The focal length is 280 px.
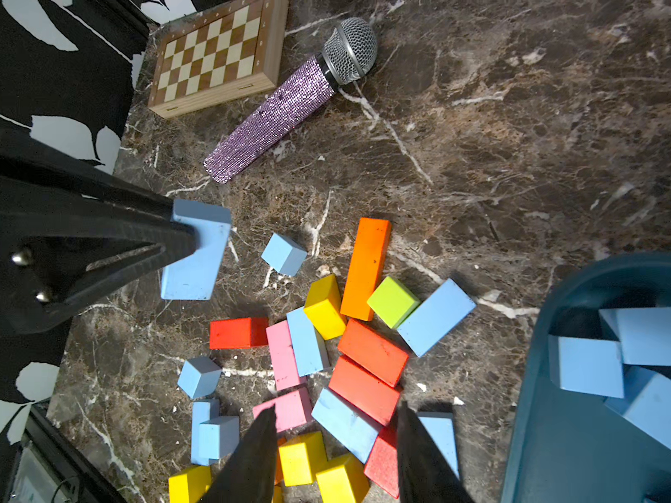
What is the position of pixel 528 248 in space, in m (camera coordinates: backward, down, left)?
(-0.223, -0.002, -0.152)

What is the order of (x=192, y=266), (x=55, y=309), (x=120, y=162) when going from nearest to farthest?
(x=55, y=309), (x=192, y=266), (x=120, y=162)

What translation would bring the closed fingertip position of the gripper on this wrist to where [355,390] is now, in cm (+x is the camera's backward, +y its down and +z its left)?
(-15.3, 6.1, -1.7)

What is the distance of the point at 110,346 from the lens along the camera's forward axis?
444mm

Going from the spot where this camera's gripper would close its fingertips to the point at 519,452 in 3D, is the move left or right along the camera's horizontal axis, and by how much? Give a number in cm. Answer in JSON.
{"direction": "right", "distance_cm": 10.0}

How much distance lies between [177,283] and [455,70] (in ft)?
0.967

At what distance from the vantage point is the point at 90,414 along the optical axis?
1.425ft

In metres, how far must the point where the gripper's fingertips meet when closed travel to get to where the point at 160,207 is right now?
0.111

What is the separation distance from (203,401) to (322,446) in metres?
0.160

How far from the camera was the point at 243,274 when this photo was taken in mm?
347

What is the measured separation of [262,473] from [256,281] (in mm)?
276

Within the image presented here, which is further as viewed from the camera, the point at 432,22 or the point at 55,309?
the point at 432,22

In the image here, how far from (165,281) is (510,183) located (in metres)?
0.259

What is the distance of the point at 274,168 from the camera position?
0.355 meters

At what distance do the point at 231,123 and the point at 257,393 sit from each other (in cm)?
33.7

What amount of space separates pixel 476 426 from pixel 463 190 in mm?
180

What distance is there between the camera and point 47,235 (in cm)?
9.5

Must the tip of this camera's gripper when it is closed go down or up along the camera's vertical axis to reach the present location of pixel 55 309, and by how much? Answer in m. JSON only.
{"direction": "up", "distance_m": 0.032}

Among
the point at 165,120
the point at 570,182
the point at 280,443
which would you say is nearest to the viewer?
the point at 570,182

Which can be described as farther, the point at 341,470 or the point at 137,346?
the point at 137,346

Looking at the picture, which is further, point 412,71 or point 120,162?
point 120,162

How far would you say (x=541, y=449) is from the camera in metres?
0.193

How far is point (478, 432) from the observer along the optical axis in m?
0.215

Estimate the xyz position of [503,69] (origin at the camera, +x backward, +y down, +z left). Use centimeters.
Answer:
(-25.6, -15.1, -15.0)

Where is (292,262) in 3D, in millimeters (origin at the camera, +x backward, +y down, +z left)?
(-298, 11, 45)

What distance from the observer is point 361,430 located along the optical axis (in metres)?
0.237

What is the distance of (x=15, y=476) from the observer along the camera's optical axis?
1.633ft
